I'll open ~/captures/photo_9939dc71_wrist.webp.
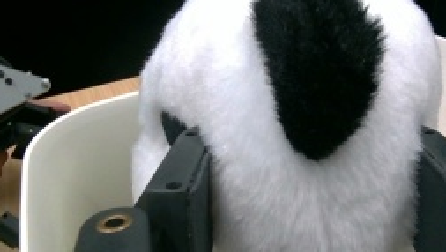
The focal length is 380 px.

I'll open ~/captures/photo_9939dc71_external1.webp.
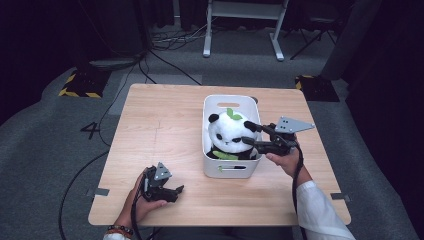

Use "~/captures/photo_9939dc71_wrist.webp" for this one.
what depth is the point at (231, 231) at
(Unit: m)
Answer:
0.082
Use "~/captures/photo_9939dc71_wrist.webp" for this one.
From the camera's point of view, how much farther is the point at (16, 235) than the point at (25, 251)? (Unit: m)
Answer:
0.168
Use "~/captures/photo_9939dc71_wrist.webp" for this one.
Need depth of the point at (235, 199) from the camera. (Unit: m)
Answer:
0.081
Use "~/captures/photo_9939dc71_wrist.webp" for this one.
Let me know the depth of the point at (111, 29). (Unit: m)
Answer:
1.263
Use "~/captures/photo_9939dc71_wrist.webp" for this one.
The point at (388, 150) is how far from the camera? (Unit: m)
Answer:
0.077
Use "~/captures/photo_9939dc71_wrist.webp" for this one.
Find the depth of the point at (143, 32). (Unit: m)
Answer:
1.313
